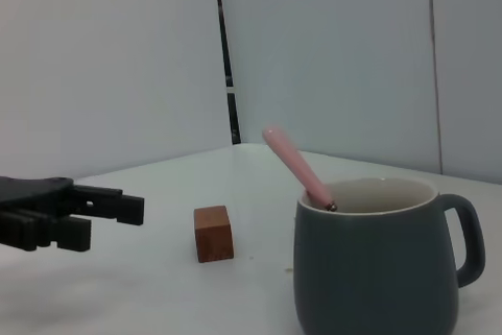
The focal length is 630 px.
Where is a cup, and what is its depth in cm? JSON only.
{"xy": [376, 272], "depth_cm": 34.3}
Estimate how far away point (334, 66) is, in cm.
83.5
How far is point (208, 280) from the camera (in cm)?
48.5
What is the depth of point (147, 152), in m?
0.96
